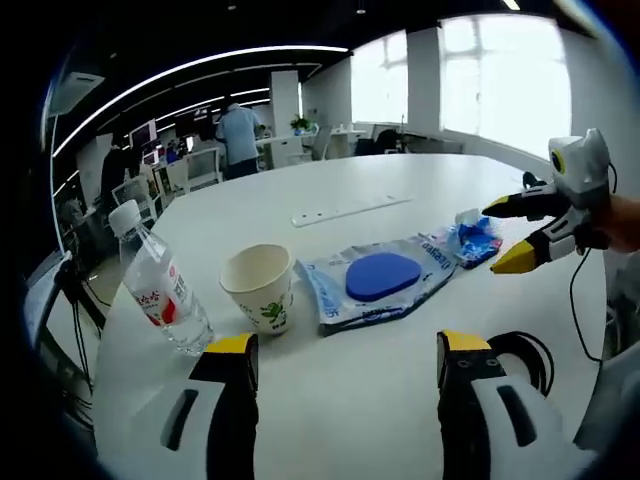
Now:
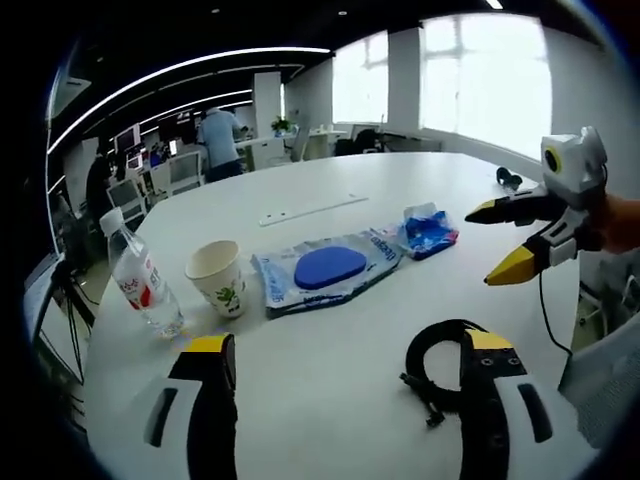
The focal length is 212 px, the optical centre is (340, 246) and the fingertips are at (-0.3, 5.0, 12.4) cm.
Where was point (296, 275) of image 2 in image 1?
[348, 285]
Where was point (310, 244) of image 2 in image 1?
[358, 249]
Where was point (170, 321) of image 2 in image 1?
[198, 337]
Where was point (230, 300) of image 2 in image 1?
[276, 316]
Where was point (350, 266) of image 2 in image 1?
[406, 275]
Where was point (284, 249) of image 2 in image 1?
[331, 255]
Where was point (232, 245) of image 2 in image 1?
[281, 251]
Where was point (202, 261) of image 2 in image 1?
[242, 269]
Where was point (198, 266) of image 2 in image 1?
[238, 275]
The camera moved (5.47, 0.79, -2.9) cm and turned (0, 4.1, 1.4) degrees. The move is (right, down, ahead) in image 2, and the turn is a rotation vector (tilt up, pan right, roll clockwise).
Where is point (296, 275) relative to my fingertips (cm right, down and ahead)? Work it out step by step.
Same point in image 1: (348, 285)
Lens distortion: small
Without the rotation = (348, 285) rotated by (0, -4.1, -1.4) degrees = (334, 285)
Disparity in x = 334 - 296 = 38 px
Pixels from centre = 334 - 340 = -6 px
Depth = (focal length * move right - pixels from centre * move ahead) / disparity = (212 * 5.47 - (-6) * (-2.9)) / 38 = (1159.64 - 17.4) / 38 = 1142.24 / 38 = 30.1 cm
Right of the camera = (x - centre x) * depth / focal length = (296 - 340) * 30.1 / 212 = -6.2 cm
Down from the camera = (y - centre y) * depth / focal length = (275 - 246) * 30.1 / 212 = 4.1 cm
From the fingertips = (right, down, depth) - fingertips = (-6.2, 4.1, 30.1) - (-0.3, 5.0, 12.4) = (-5.9, -0.9, 17.7) cm
If I closed now, would that point be between the fingertips? no
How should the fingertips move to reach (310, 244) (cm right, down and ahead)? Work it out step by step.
Same point in image 1: (358, 249)
Lens distortion: small
Without the rotation = (358, 249) rotated by (0, -4.1, -1.4) degrees = (343, 249)
Disparity in x = 343 - 310 = 33 px
Pixels from centre = 343 - 340 = 3 px
Depth = (focal length * move right - pixels from centre * move ahead) / disparity = (212 * 5.47 - 3 * (-2.9)) / 33 = (1159.64 - (-8.7)) / 33 = 1168.34 / 33 = 35.4 cm
Right of the camera = (x - centre x) * depth / focal length = (310 - 340) * 35.4 / 212 = -5.0 cm
Down from the camera = (y - centre y) * depth / focal length = (244 - 246) * 35.4 / 212 = -0.3 cm
From the fingertips = (right, down, depth) - fingertips = (-5.0, -0.3, 35.4) - (-0.3, 5.0, 12.4) = (-4.7, -5.3, 23.0) cm
If I closed now, would that point be between the fingertips? no
